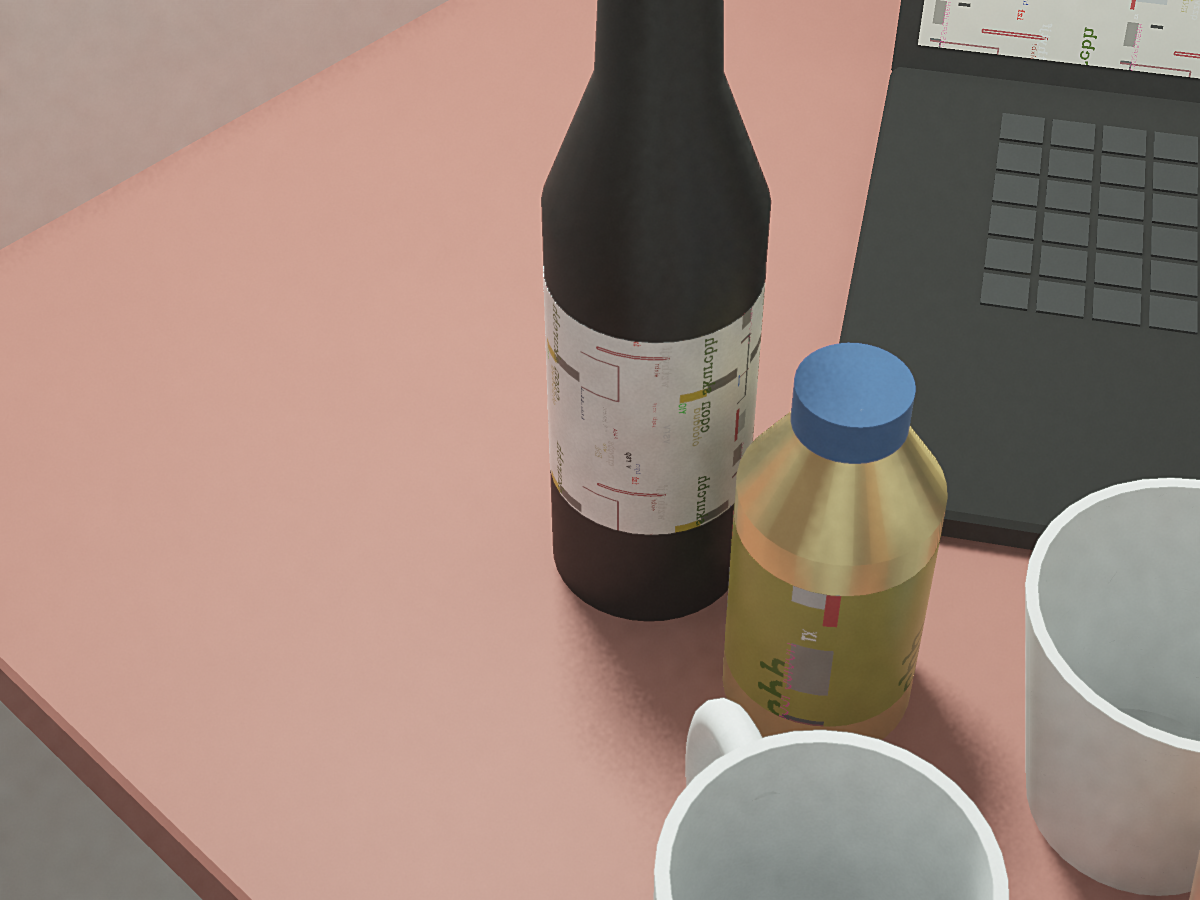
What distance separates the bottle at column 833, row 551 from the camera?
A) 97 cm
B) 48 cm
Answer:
B)
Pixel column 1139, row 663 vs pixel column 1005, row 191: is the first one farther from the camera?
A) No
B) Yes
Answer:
A)
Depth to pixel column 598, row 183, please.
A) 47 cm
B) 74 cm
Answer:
A)
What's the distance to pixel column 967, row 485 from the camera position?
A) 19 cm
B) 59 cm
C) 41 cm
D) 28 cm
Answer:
B)
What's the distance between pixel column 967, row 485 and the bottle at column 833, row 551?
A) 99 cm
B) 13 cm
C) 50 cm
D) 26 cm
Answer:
B)
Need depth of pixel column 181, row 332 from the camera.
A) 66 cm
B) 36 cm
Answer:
A)
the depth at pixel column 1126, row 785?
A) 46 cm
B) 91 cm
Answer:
A)
